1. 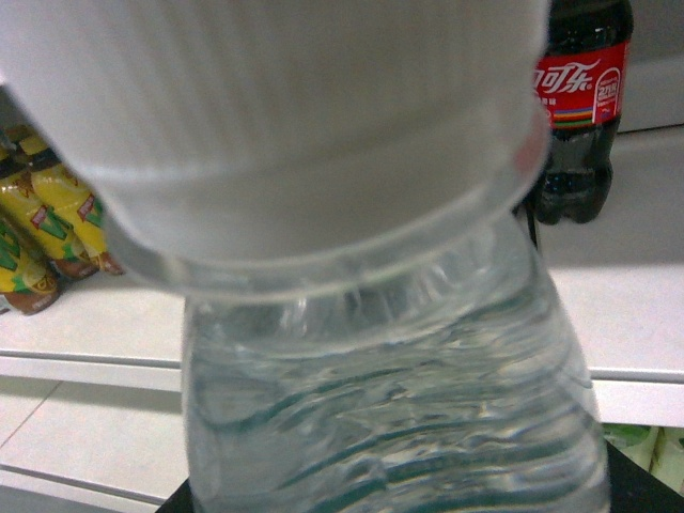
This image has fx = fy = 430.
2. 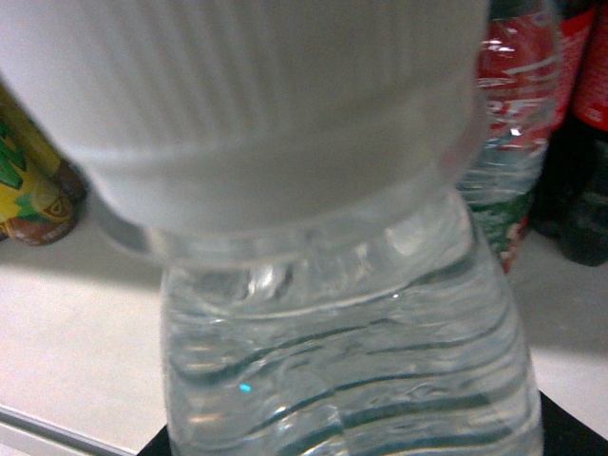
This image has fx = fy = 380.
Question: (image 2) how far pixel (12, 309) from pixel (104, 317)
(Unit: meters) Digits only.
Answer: 0.105

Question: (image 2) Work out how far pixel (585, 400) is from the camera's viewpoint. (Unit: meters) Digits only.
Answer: 0.205

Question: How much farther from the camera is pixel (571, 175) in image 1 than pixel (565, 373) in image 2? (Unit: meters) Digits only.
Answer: 0.160

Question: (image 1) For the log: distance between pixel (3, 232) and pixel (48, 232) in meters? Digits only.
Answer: 0.047

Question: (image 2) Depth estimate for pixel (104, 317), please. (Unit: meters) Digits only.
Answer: 0.319

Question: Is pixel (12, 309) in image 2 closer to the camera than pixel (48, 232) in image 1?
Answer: yes

